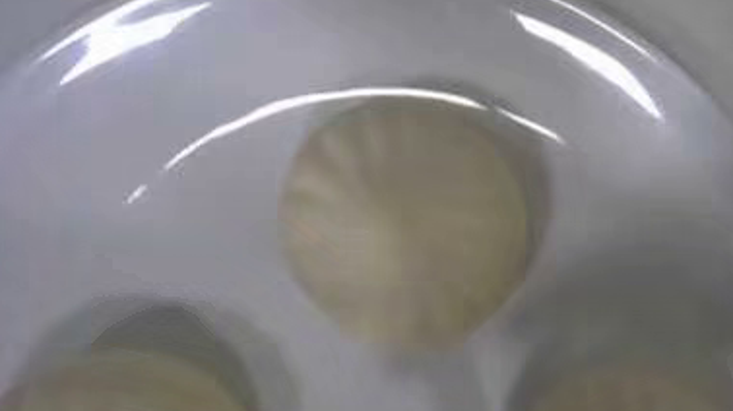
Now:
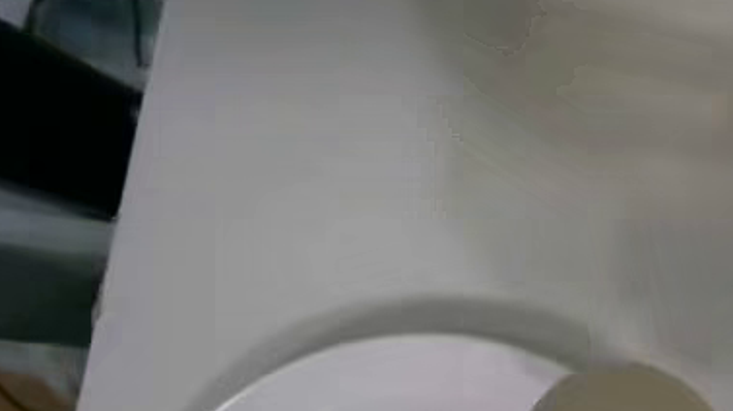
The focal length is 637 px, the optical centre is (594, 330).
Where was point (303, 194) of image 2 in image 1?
out of view
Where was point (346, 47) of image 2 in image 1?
out of view
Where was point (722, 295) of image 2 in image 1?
out of view
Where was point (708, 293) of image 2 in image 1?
out of view
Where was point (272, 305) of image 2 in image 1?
out of view
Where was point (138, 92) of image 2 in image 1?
out of view
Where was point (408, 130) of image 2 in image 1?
out of view
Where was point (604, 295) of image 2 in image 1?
out of view
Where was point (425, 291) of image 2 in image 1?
out of view
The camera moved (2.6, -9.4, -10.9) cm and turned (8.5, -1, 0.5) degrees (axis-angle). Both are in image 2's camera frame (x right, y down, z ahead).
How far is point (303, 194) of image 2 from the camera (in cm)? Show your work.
Match in image 1: out of view, so can't triangulate
Estimated depth ≈ 36.1 cm
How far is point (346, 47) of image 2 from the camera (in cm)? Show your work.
Match in image 1: out of view, so can't triangulate
Estimated depth ≈ 37.3 cm
